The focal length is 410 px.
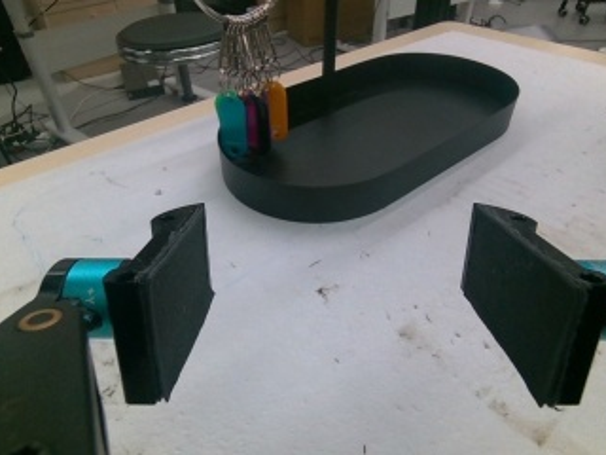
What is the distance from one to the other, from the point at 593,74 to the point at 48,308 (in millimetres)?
575

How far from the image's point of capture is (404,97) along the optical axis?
16.84 inches

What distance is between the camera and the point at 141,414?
0.181 metres

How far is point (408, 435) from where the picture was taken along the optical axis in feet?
0.565

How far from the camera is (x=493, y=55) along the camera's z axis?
0.520m

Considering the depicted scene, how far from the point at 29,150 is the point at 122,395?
69.28 inches

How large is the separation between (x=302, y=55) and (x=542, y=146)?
87.32 inches

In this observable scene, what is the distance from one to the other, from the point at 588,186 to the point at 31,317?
1.149ft

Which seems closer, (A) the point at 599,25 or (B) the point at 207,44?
(B) the point at 207,44

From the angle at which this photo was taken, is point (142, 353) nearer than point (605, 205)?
Yes

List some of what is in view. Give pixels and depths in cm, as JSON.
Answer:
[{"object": "mat", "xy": [355, 285], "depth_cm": 23.6}]

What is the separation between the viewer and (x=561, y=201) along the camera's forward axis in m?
0.289

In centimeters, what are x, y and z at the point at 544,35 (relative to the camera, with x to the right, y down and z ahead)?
(101.4, -80.7, 171.7)

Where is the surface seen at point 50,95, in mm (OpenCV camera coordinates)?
(-938, -488, 1512)

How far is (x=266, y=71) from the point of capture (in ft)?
1.003

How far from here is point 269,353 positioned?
0.203 metres

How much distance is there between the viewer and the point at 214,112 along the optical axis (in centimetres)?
41.4

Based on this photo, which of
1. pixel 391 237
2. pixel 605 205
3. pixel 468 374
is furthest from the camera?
pixel 605 205
